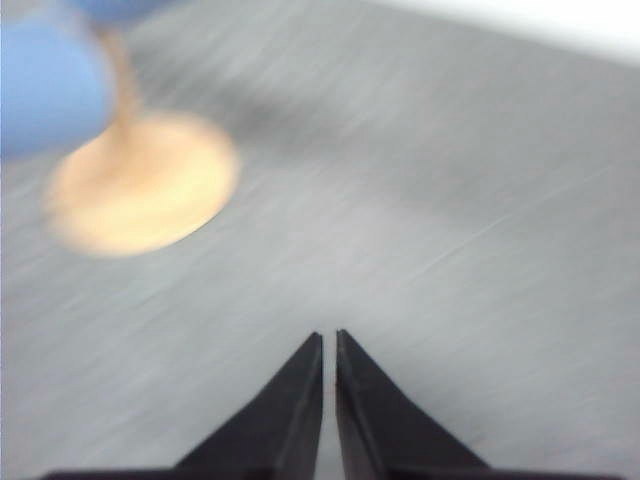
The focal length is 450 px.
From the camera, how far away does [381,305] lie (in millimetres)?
348

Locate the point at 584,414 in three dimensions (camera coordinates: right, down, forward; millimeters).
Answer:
(172, 118, 305)

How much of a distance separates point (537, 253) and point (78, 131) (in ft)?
1.16

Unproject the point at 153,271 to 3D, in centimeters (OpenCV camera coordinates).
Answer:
(-13.9, 2.6, 35.9)

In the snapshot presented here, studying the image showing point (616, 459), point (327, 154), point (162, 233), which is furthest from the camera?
point (327, 154)

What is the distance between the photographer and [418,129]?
478mm

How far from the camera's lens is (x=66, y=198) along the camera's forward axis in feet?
1.26

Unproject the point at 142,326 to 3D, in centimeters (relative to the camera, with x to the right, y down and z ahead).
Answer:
(-13.5, 6.4, 33.0)

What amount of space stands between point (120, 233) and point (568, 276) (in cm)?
36.6

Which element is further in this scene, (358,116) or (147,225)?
(358,116)

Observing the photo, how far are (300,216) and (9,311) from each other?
23.1cm

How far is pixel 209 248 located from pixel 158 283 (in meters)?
0.05

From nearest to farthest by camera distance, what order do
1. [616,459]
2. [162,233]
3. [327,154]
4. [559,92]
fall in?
[616,459]
[162,233]
[327,154]
[559,92]

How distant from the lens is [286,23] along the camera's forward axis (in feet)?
1.95

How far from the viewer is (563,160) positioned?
1.499 ft

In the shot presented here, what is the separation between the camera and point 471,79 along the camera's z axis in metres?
0.54

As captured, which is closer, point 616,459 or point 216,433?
point 216,433

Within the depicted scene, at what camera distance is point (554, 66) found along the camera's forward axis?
0.56m

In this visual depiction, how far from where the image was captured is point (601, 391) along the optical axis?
315 mm

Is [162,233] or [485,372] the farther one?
[162,233]

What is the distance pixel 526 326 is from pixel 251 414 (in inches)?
12.18

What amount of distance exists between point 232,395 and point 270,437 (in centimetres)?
24.6

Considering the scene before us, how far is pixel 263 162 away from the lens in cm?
43.9
